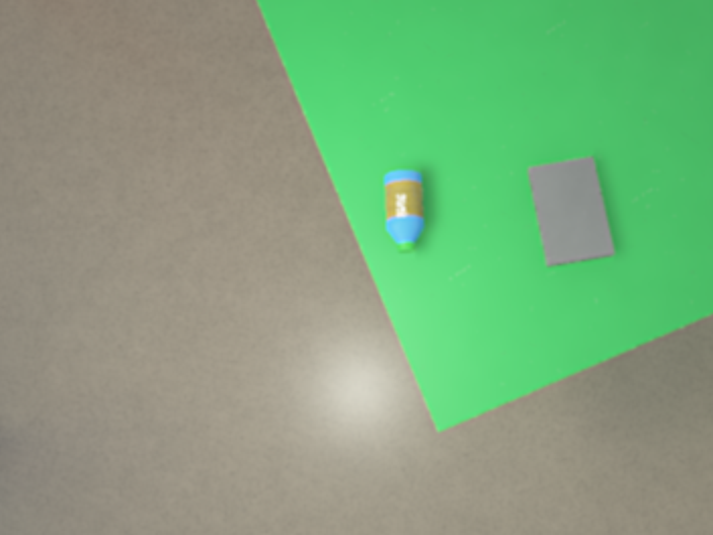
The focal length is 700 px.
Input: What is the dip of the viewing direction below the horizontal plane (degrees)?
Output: 77
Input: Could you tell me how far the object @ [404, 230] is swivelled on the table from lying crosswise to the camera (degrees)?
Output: 88
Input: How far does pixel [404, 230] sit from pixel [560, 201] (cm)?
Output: 26
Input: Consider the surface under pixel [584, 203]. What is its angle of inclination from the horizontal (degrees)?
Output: 0
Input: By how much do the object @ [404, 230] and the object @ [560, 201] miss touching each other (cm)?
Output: 18
